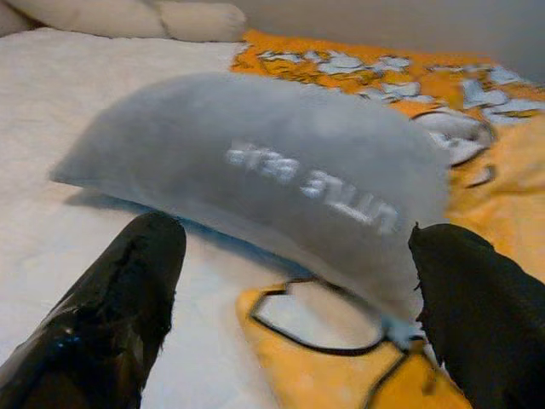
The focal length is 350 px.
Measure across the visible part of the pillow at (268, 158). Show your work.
True span ≈ 17.2 cm
Edges: (237, 237), (298, 83)
Span in the image = √((298 - 237)² + (237 - 83)²) = 166 px
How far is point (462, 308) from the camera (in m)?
0.077
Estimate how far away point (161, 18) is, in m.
1.105
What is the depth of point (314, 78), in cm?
86.1
